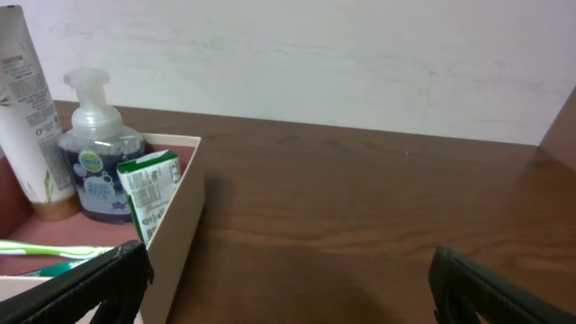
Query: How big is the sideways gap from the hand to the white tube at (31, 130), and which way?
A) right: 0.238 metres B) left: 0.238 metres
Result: B)
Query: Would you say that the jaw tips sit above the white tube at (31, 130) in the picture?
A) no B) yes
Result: A)
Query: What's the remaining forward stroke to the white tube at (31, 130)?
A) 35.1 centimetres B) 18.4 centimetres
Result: B)
